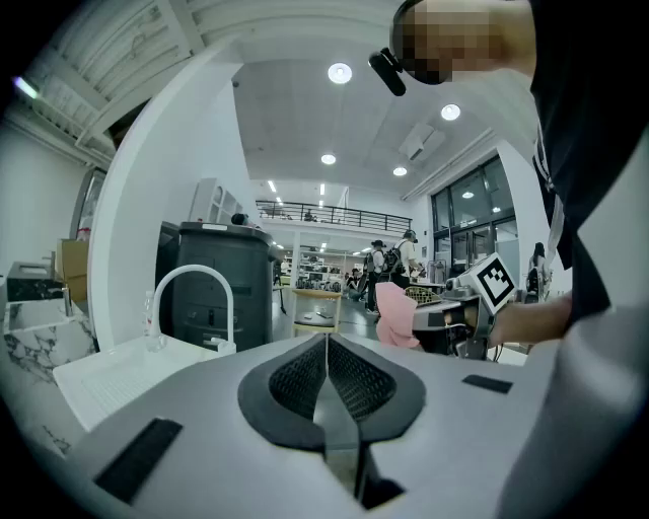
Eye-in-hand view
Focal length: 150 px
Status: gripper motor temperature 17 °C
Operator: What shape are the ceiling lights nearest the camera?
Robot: They are round.
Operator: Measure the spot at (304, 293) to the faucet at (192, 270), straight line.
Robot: 0.86 m
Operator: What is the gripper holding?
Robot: Nothing
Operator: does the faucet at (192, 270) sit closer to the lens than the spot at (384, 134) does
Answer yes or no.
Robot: yes
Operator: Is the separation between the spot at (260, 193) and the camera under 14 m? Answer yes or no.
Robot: yes
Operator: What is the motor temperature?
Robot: The gripper motor temperature is 17 °C.
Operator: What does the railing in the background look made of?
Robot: Dark metal
